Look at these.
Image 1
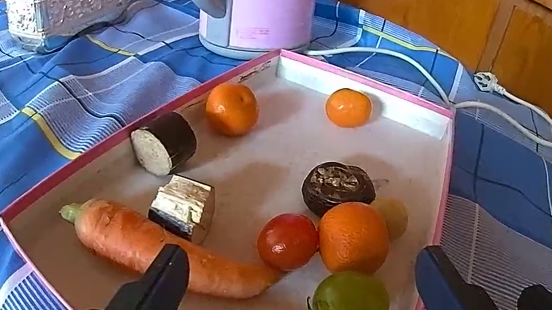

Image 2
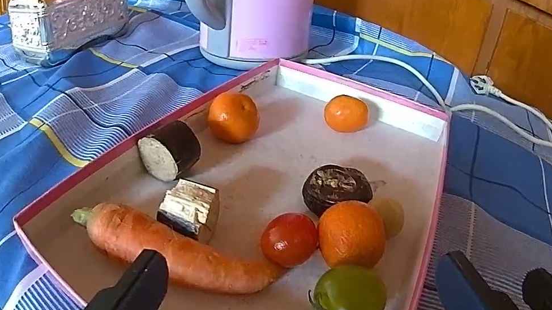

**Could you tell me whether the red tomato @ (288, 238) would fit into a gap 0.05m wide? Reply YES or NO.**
YES

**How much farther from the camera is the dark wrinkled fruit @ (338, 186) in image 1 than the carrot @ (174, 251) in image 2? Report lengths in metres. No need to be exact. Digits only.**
0.05

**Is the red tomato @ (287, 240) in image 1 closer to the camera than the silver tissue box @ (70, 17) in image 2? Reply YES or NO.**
YES

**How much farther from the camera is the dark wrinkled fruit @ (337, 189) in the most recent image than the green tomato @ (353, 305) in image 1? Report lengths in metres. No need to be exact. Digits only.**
0.08

